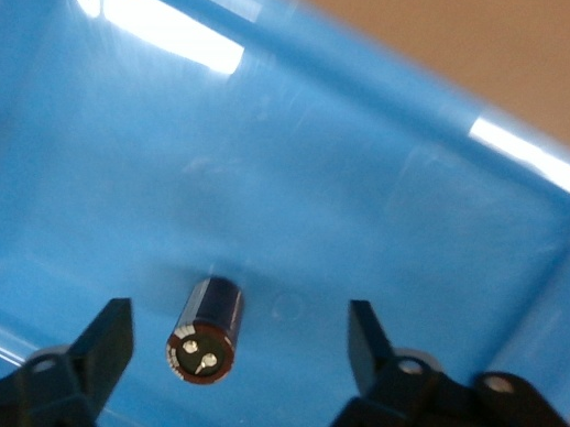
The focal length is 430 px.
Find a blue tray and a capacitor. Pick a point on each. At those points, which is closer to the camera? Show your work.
Blue tray: pixel (44, 76), depth ≈ 20.6 cm
Capacitor: pixel (206, 329), depth ≈ 17.5 cm
Comparison: 17.5 < 20.6
Closer to the camera: capacitor
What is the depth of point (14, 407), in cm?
10.0
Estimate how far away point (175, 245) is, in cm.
22.0
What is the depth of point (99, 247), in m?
0.222
